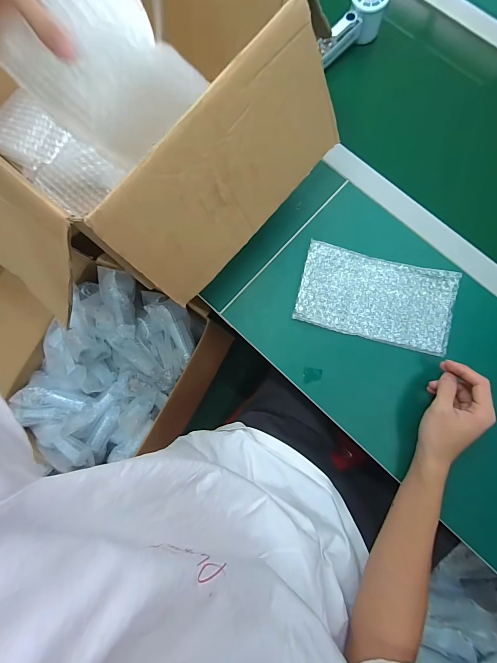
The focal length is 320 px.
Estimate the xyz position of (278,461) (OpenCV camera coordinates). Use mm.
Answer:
(45, 194, 479)

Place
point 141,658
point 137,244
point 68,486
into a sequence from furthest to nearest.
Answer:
point 137,244, point 68,486, point 141,658

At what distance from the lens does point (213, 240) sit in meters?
0.392

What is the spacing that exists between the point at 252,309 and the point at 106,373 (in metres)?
0.512

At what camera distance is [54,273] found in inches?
13.58

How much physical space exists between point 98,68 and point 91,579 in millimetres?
423

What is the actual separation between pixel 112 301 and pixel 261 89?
0.636 metres

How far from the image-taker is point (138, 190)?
306mm

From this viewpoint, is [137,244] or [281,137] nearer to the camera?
[137,244]

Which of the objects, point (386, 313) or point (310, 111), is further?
point (386, 313)

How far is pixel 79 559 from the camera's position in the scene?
0.180 meters

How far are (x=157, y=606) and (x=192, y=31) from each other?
0.601 metres

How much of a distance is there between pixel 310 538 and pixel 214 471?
155mm

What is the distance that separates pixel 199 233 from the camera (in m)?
0.374

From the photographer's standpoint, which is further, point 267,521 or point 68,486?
point 267,521

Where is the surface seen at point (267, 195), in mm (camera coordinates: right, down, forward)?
(24, -176, 412)

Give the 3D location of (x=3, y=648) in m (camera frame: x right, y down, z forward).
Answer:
(-0.100, 0.129, 0.130)

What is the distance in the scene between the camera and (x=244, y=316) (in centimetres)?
48.7

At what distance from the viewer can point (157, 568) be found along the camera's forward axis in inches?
7.92

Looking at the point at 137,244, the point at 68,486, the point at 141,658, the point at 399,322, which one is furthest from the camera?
the point at 399,322

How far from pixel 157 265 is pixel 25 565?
0.277m

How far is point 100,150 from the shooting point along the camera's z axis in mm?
377

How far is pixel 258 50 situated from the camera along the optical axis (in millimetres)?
312
